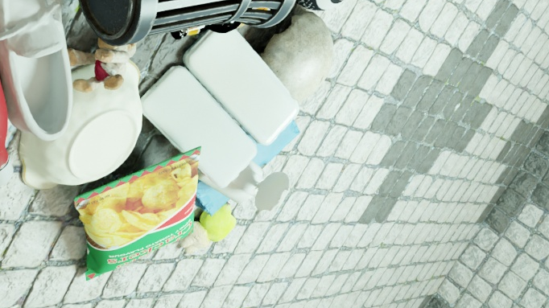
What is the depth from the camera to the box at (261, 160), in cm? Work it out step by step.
Edge pixels: (196, 200), (300, 133)
True span across the view ≈ 21.6 cm
Span in pixels = √((300 - 196)² + (200 - 133)²) = 124 px
Focal length ≈ 740 px
Distance from the camera = focal length · true span / span in pixels = 740 · 21.6 / 124 = 128.9 cm
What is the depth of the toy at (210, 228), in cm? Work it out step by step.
Edge pixels: (179, 246), (232, 209)
True span across the view ≈ 11.8 cm
Span in pixels = √((232 - 179)² + (246 - 209)²) = 65 px
Distance from the camera = focal length · true span / span in pixels = 740 · 11.8 / 65 = 134.3 cm
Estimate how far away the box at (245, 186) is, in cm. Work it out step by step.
Edge pixels: (201, 173), (282, 199)
True span across the view ≈ 13.5 cm
Span in pixels = √((282 - 201)² + (199 - 173)²) = 85 px
Distance from the camera = focal length · true span / span in pixels = 740 · 13.5 / 85 = 117.5 cm
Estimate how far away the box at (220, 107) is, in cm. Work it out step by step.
Edge pixels: (185, 52), (274, 142)
True span across the view ≈ 19.0 cm
Span in pixels = √((274 - 185)² + (142 - 52)²) = 127 px
Distance from the camera = focal length · true span / span in pixels = 740 · 19.0 / 127 = 110.7 cm
